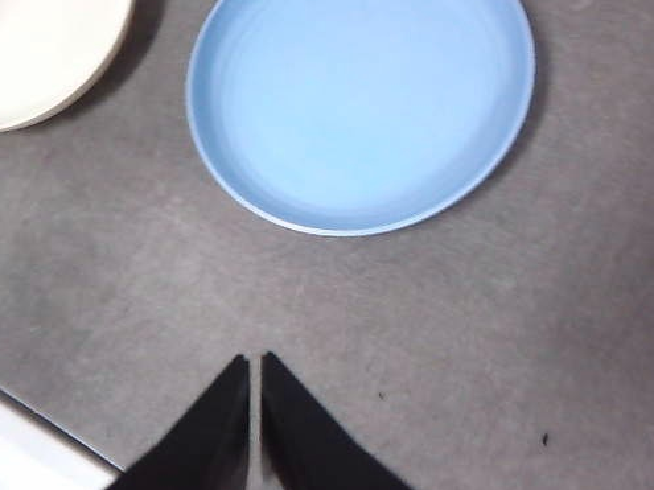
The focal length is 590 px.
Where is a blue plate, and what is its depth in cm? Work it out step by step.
Location: (361, 77)
Endpoints: (186, 79), (534, 79)
Span in pixels = 534 - 186 = 348 px
Real span ≈ 20.1 cm
Depth = focal length * real span / span in pixels = 590 * 20.1 / 348 = 34.1 cm
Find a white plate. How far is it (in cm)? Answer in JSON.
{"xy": [11, 16], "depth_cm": 45.1}
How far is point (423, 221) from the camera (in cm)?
34.1
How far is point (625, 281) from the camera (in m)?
0.309
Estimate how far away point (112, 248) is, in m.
0.388
